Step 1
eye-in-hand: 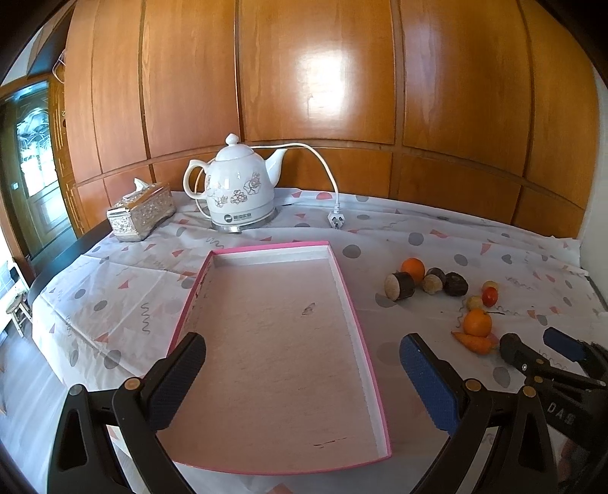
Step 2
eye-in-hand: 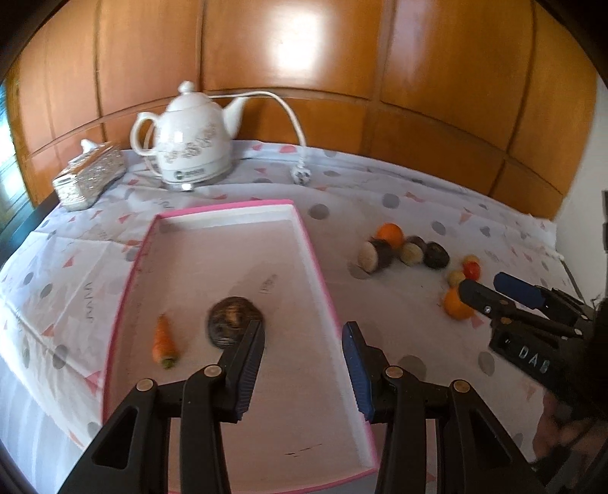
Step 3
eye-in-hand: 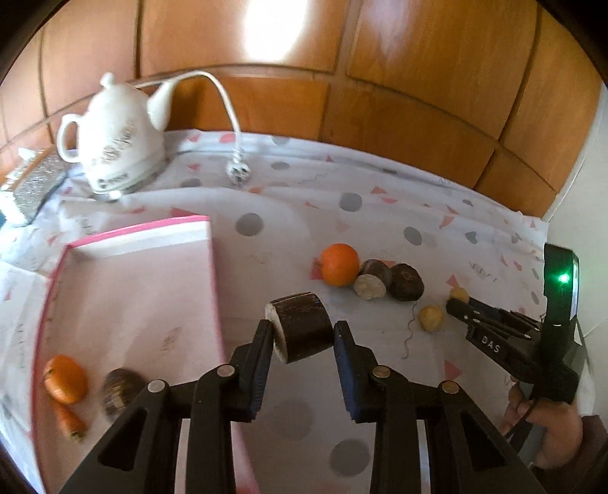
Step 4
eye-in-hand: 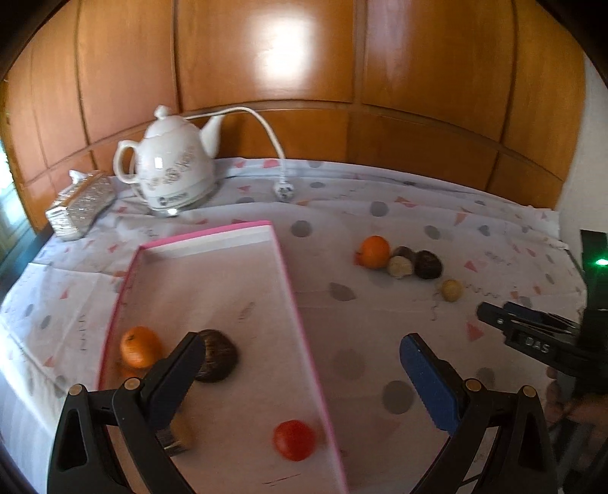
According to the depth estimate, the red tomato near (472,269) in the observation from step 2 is 262mm from the camera.
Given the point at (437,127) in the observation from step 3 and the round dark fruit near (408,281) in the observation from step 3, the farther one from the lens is the point at (437,127) in the observation from step 3.
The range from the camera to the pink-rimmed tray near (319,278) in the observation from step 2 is 206mm.
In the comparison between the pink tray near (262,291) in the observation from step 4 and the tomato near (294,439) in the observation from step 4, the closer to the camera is the tomato.
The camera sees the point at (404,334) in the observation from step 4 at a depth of 206mm.
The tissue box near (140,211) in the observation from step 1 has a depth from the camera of 451mm.
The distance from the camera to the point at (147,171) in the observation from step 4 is 306mm.
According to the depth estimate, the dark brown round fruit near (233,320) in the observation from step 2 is 169mm from the camera.
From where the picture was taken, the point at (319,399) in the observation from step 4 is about 139mm away.
